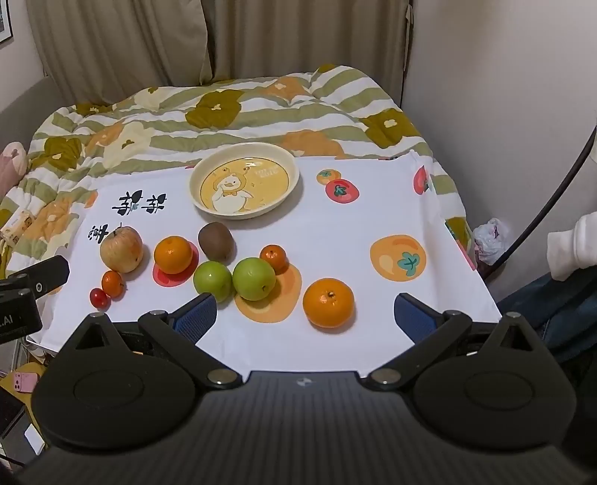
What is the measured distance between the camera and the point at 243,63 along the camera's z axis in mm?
1264

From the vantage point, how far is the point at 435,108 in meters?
1.08

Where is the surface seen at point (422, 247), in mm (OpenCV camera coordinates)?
(188, 29, 408)

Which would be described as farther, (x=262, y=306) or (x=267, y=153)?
(x=267, y=153)

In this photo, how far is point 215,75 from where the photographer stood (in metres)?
1.23

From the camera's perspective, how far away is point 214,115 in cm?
101.3

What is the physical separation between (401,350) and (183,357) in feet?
1.02

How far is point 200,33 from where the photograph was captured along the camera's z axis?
0.98 meters

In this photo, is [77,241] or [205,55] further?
[205,55]

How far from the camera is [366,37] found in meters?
1.20

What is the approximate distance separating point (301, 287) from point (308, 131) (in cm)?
68.1

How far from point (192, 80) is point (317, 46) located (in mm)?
674

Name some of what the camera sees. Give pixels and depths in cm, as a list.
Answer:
- empty duck bowl (244, 180): 50.2 cm

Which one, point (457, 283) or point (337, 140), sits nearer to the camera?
point (457, 283)

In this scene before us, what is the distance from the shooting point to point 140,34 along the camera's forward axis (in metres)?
1.00

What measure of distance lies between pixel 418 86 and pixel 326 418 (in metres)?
1.50

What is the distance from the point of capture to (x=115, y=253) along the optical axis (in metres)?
0.34

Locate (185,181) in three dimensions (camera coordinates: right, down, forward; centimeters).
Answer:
(-23.3, -9.4, 51.4)
